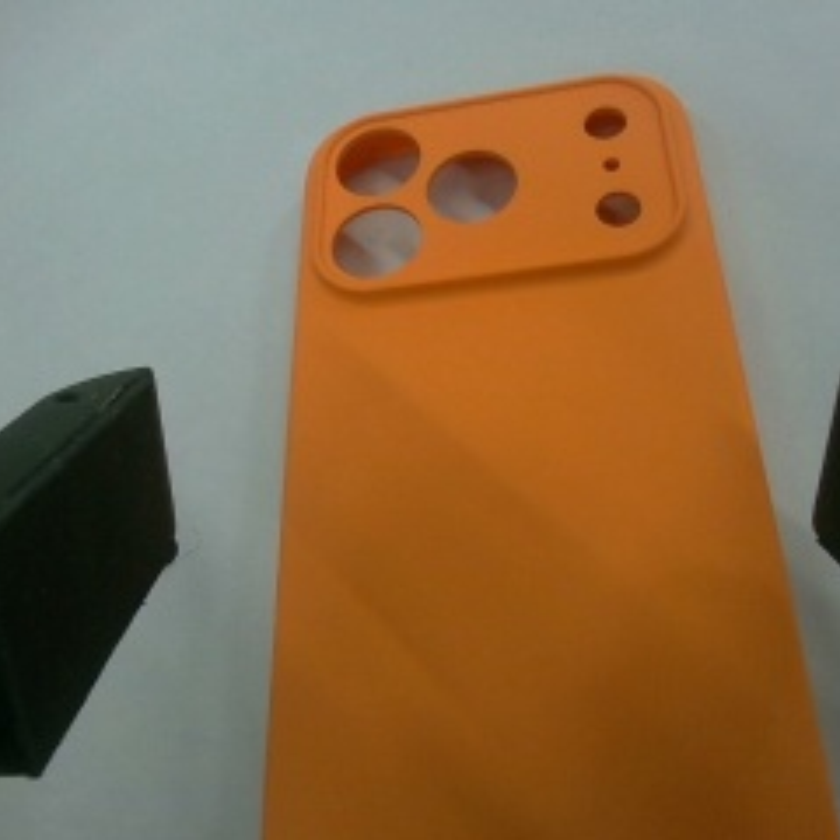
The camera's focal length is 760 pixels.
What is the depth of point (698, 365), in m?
0.119
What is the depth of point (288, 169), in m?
0.170
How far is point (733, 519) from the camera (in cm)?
10.9
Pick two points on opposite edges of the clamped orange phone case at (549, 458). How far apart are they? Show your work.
Real span ≈ 7.3 cm
Opposite edges: (288, 458), (757, 458)
Span in the image = 757 − 288 = 469 px
